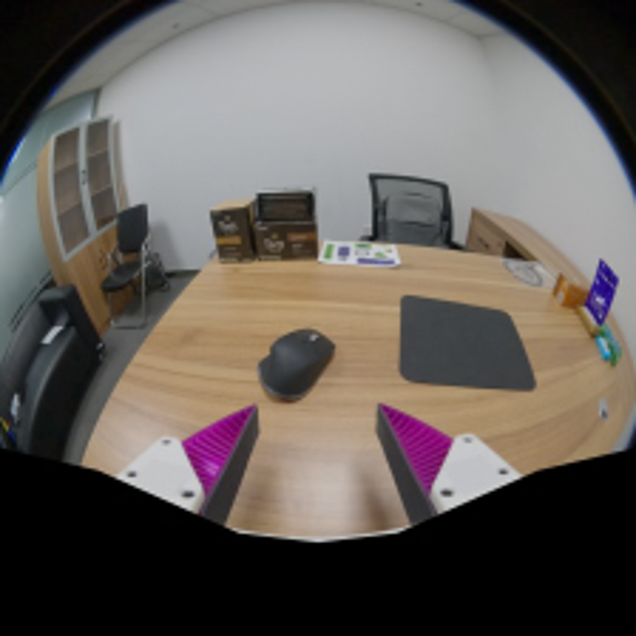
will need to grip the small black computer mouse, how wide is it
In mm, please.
67 mm
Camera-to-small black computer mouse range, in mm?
295 mm
